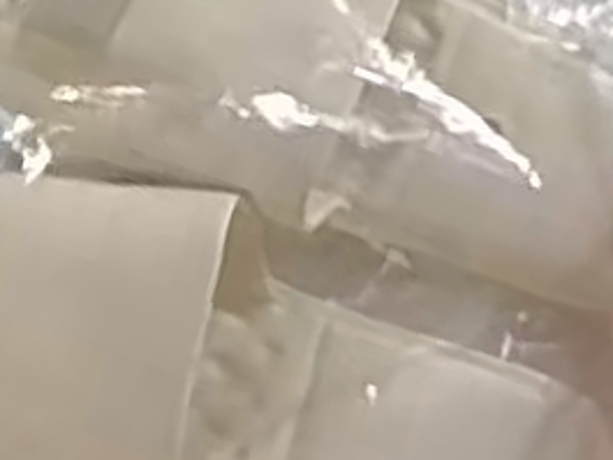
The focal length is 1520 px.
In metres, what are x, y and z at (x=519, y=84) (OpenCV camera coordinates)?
(0.065, -0.045, 0.486)

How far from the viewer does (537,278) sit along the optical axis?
1.596 feet

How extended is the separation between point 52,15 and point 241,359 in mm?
117

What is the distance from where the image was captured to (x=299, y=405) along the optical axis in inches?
17.73

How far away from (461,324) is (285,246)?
66 millimetres

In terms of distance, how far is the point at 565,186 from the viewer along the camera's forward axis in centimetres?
48.4

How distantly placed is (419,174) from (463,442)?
0.275ft

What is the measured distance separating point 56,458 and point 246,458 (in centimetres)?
5.8

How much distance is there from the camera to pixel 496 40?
486 mm

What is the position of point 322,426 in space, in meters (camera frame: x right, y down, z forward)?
(0.004, 0.058, 0.449)

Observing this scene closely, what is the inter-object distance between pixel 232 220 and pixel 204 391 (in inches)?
2.03

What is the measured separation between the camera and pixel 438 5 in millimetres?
484

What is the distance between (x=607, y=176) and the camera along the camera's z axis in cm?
48.7

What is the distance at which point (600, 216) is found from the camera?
0.49m

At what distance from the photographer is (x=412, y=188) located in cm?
47.9

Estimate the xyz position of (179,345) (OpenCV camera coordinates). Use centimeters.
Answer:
(-3.4, 3.1, 40.6)

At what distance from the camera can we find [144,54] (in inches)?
17.04
